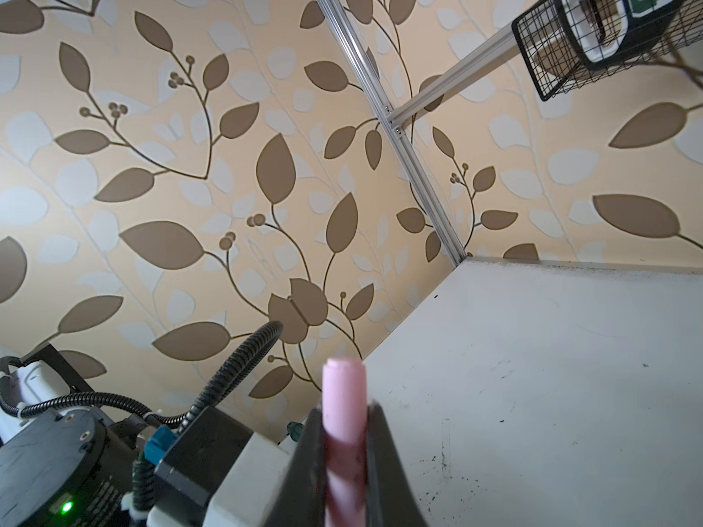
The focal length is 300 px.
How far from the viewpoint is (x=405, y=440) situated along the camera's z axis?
49.4 cm

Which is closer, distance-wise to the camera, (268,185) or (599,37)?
(599,37)

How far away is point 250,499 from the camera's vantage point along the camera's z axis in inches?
4.44

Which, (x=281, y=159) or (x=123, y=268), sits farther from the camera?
(x=281, y=159)

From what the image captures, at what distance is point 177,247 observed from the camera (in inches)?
24.84

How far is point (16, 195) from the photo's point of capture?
0.522 meters

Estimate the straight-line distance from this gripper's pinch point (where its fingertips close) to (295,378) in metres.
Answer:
0.708

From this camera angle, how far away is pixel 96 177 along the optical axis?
0.567m

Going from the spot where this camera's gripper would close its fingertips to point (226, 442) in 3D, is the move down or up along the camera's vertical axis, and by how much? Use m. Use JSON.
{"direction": "down", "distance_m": 0.023}

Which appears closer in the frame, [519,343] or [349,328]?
[519,343]

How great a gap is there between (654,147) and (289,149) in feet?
2.161

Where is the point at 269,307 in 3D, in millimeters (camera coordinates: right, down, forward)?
(-201, 99, 715)

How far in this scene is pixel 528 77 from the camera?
1.625 feet

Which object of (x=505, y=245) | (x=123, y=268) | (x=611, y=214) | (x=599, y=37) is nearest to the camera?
(x=599, y=37)

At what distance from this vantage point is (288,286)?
0.731 metres

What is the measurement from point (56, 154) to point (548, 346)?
0.935m

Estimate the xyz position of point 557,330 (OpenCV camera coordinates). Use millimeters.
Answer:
(339, 103, 500)

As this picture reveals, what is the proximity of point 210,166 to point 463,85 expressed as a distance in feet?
1.838

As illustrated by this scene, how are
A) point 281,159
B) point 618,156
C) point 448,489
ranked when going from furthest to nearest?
point 281,159
point 618,156
point 448,489

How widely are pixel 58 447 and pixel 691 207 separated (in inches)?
28.29

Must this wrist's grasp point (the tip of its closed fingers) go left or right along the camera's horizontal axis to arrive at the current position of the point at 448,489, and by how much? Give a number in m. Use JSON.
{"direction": "right", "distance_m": 0.131}

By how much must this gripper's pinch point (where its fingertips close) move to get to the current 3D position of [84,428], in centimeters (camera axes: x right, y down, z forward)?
(-14.4, 3.7, 6.5)

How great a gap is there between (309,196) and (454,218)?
0.418 meters

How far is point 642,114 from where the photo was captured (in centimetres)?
41.4

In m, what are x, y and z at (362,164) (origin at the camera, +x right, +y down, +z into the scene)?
(0.030, -0.251, 0.796)

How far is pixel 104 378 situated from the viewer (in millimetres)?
594

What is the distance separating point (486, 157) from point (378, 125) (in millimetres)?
305
